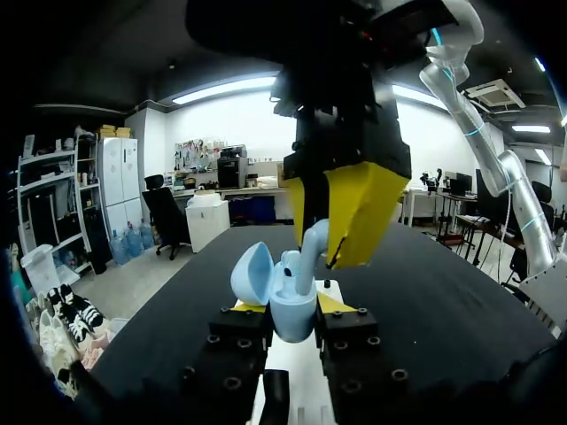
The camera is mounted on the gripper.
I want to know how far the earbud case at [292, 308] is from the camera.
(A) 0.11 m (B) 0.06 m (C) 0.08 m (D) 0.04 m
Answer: C
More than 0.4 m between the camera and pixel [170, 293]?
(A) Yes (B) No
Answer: B
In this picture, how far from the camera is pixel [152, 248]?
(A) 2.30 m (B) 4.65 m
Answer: A
